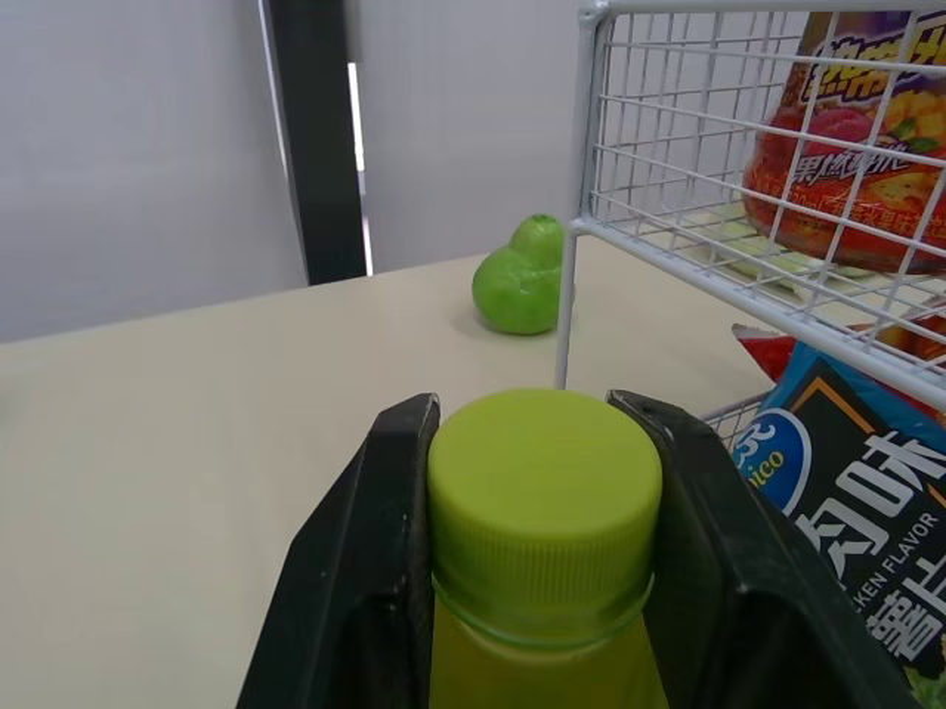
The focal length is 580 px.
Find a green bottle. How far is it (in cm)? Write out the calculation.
Pixel: (543, 480)
Endpoints: (432, 550), (651, 549)
Size in the image = sqrt((651 - 432)^2 + (550 - 549)^2) = 219 px
Real size: about 2.7 cm
Distance = focal length * real size / size in the image = 580 * 2.7 / 219 = 7.2 cm
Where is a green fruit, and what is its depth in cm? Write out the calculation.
Pixel: (518, 279)
Endpoints: (512, 333), (521, 224)
Size in the image = sqrt((521 - 512)^2 + (333 - 224)^2) = 109 px
Real size: about 8.0 cm
Distance = focal length * real size / size in the image = 580 * 8.0 / 109 = 42.6 cm
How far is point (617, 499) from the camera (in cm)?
6.8
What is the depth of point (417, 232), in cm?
68.7
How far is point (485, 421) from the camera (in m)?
0.08
